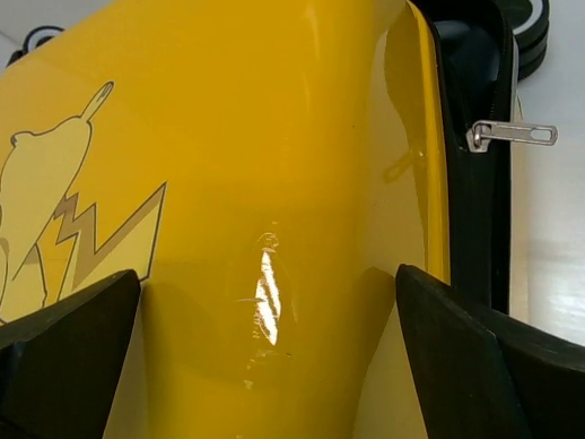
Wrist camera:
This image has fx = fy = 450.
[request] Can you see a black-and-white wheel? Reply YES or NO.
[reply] YES.
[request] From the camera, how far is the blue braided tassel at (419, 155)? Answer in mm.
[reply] Can't see any blue braided tassel.
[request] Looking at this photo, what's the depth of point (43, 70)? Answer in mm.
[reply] 271 mm.
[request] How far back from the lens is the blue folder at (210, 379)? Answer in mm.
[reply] No blue folder in this image.
